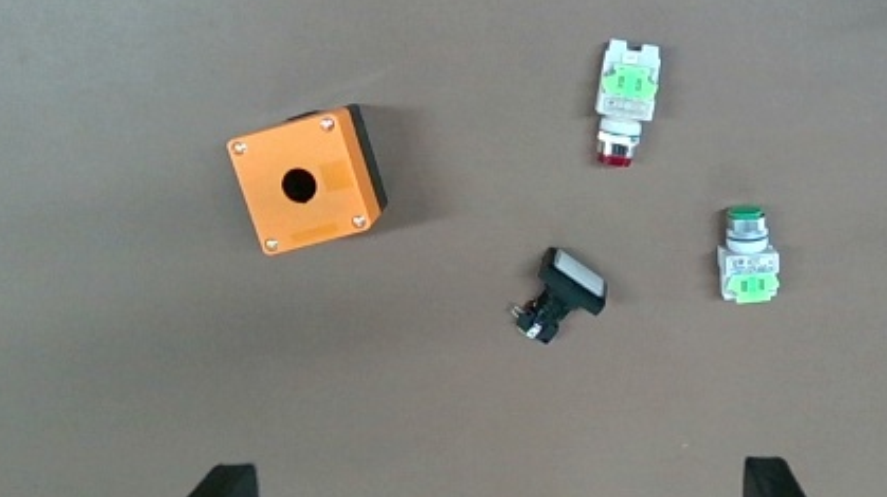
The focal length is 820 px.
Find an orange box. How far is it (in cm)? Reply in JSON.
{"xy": [310, 180], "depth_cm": 51.7}
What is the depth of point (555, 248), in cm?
58.4
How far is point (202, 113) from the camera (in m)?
0.56
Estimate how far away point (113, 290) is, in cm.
58.4
